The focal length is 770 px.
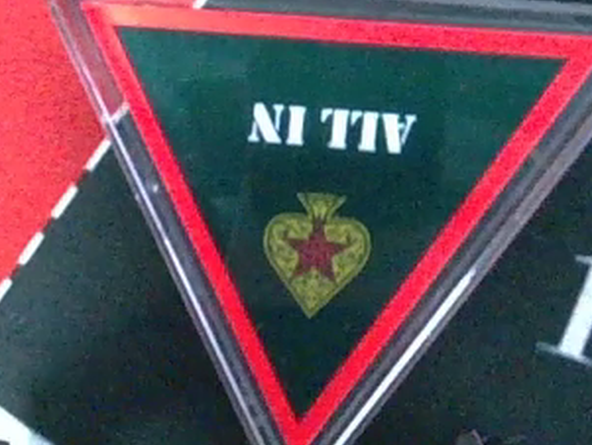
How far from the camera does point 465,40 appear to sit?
0.306 feet

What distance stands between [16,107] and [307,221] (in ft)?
0.130

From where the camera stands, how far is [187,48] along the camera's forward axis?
93 mm

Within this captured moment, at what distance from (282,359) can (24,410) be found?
3.5 cm

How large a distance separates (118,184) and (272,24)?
0.090ft

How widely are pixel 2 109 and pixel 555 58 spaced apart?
68 millimetres

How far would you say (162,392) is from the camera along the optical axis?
99 mm

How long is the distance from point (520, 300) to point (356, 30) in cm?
3.8

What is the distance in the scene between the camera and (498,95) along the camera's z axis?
9.4cm

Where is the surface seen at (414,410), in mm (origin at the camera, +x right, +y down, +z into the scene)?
(15, 24, 99)

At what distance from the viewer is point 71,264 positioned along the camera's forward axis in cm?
9.7

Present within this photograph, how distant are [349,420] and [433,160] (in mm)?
34

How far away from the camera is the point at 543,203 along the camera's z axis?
0.095m

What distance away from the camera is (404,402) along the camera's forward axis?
99 mm

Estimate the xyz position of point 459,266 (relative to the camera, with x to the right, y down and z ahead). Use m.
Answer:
(0.020, 0.005, 0.096)

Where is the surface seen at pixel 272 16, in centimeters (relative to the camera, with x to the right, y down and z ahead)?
(-0.3, -2.5, 9.3)

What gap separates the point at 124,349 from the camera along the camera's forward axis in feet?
0.322

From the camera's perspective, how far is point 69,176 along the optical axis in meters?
0.096
